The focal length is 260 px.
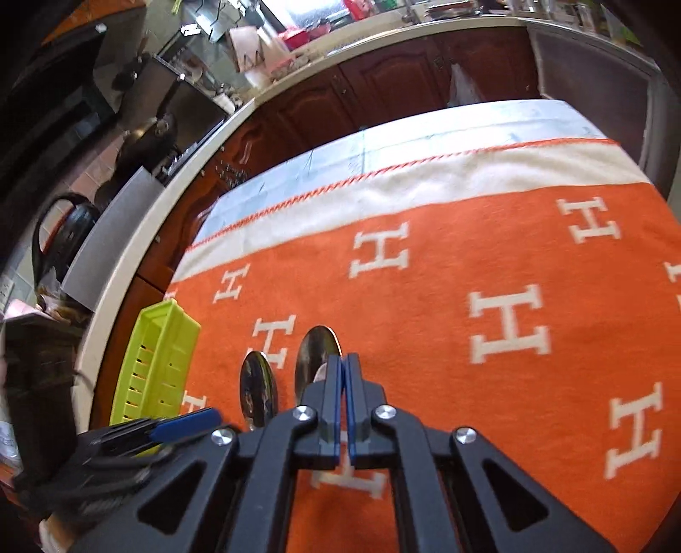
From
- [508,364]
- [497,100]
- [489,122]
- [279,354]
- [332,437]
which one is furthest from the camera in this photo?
[497,100]

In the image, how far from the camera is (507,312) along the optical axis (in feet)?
0.43

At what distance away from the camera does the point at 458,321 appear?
14.3cm

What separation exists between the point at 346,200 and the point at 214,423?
23.6cm

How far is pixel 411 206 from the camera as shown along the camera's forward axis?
0.21m

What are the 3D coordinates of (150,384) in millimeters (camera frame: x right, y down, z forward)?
(-184, 88, 190)

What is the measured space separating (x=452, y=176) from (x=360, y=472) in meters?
0.24

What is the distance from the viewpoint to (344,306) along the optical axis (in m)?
0.19

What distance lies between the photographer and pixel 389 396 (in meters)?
0.14

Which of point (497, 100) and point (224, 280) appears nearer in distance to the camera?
point (224, 280)

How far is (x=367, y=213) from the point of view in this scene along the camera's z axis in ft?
0.74

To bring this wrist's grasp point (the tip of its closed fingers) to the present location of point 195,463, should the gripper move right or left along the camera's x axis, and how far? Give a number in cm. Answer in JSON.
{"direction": "left", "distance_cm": 4.0}

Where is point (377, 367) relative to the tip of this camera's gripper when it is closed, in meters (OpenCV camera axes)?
(0.020, 0.008, 0.024)

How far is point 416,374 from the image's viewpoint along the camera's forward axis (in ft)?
0.46

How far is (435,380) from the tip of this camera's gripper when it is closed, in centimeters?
5.2

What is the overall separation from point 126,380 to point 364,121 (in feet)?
3.46

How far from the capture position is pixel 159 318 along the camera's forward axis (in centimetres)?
28.3

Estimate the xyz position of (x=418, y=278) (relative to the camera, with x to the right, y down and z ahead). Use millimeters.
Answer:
(51, -10, 170)

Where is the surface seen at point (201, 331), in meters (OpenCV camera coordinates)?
(-0.158, 0.042, 0.263)

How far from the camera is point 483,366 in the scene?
123mm

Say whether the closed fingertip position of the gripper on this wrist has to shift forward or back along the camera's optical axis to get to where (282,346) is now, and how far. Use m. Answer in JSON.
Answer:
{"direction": "forward", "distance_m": 0.067}

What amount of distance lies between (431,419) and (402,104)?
1018mm

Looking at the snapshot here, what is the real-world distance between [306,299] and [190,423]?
136 mm

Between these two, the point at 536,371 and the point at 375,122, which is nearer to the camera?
the point at 536,371

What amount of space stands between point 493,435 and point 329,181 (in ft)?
0.98

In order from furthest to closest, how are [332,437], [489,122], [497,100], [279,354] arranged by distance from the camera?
[497,100] > [489,122] > [279,354] > [332,437]

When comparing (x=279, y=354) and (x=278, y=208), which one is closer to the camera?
(x=279, y=354)
